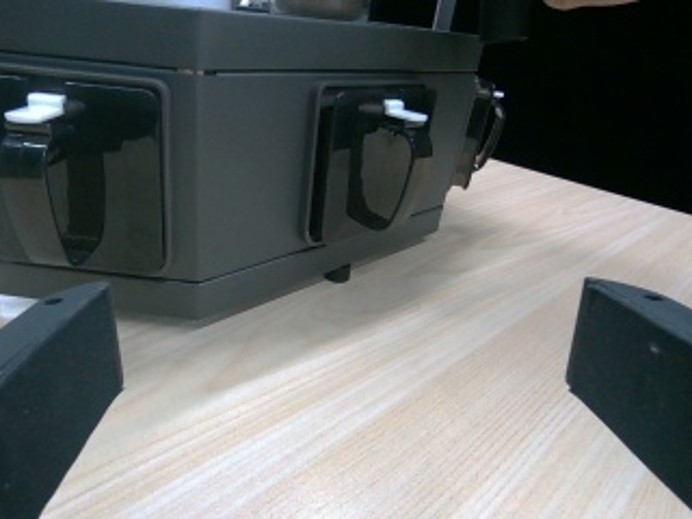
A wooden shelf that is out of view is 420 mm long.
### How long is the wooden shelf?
420 mm

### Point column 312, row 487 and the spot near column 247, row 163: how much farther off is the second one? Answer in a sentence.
Depth difference is 3.8 cm.

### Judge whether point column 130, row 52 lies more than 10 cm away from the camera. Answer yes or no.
yes

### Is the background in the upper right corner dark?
Yes, the background there is black.

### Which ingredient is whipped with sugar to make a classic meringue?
Egg whites

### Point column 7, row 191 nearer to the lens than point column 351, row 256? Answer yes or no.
yes

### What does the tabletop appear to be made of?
It appears to be made of light-coloured wood or a wood-look laminate.

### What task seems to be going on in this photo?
An open gripper seems to be positioned near a dark unit with handled containers, perhaps to grasp one of them.

